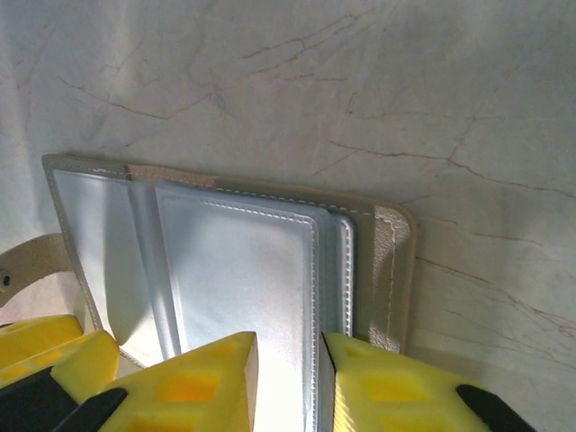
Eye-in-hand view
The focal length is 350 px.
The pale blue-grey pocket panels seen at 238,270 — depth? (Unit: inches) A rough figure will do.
4 inches
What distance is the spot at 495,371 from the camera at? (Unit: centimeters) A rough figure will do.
8 centimeters
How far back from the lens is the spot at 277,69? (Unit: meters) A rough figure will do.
0.09 meters
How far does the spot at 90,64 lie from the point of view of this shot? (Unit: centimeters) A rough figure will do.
12 centimeters
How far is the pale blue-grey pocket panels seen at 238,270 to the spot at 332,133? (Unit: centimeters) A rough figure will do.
5 centimeters
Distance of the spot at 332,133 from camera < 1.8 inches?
no
